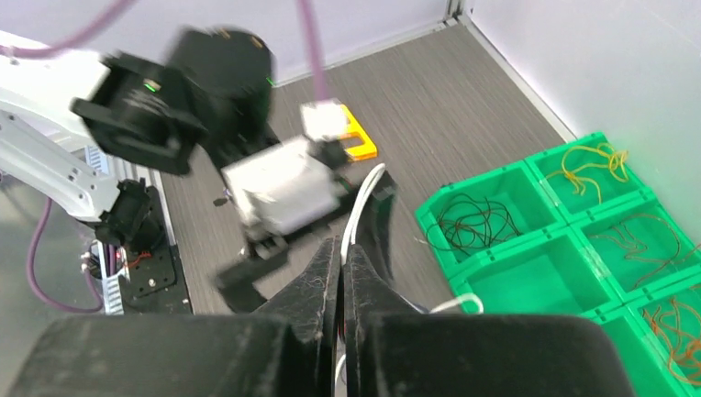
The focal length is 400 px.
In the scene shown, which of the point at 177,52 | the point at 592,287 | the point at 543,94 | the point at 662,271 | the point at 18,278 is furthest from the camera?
the point at 543,94

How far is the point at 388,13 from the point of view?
0.880 metres

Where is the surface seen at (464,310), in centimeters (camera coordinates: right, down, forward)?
(16.3, 16.0, 56.2)

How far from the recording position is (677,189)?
586 millimetres

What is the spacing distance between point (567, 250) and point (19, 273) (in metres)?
0.872

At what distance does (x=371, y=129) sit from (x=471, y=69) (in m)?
0.257

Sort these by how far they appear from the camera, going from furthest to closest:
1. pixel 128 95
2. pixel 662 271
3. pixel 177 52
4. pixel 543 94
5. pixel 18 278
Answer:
pixel 543 94
pixel 18 278
pixel 662 271
pixel 128 95
pixel 177 52

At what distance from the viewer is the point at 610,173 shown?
2.110ft

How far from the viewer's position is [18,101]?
30.6cm

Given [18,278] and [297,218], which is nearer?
[297,218]

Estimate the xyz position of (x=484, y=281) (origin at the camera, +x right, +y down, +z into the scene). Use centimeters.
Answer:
(20.5, 12.8, 60.6)

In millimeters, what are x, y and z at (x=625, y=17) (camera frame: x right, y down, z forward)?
(394, -259, 567)

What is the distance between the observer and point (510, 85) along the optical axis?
0.795 metres

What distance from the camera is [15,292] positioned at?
25.19 inches

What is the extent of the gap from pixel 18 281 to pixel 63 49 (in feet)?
1.747

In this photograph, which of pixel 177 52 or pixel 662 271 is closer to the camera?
pixel 177 52

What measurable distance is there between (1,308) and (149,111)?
592mm

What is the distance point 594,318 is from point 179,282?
602 mm

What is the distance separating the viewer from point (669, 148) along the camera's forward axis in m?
0.575

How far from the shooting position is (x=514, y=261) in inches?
22.90

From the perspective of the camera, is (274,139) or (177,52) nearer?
(177,52)

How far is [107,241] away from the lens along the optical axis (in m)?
0.566

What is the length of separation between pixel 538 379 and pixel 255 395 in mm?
23
